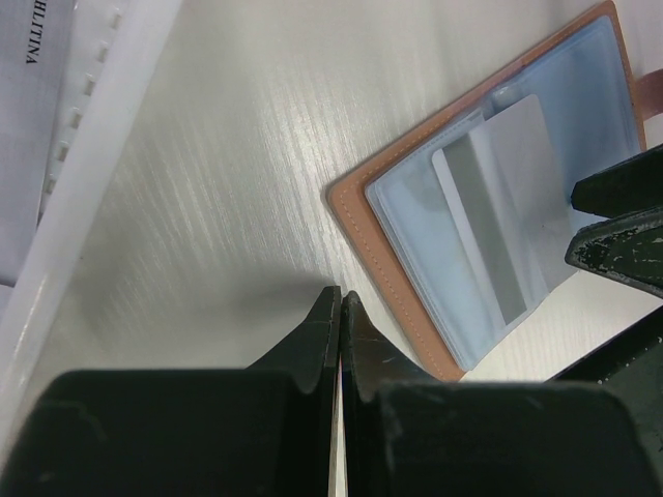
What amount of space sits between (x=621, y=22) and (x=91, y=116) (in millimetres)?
224

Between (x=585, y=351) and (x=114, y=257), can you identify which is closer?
(x=114, y=257)

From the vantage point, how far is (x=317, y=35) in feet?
0.43

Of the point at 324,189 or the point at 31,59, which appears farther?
the point at 324,189

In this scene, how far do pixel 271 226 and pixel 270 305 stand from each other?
28mm

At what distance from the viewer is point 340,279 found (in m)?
0.15

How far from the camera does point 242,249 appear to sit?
0.14m

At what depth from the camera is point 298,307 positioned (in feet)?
0.48

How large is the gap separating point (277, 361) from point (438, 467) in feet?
0.19

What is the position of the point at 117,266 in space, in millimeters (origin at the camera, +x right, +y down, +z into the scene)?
(-66, 5, 121)

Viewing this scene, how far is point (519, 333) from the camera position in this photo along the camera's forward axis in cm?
19.9

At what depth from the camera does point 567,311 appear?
21.0 centimetres

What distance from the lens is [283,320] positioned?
14.6 cm

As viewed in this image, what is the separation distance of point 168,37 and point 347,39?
2.25 inches

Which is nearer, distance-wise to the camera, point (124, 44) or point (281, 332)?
point (124, 44)

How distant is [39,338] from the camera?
0.12m

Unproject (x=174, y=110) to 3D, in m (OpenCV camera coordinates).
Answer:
(-0.048, -0.041, 0.119)

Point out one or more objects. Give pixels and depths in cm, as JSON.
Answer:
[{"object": "long white plastic tray", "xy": [93, 155], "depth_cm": 11.3}]
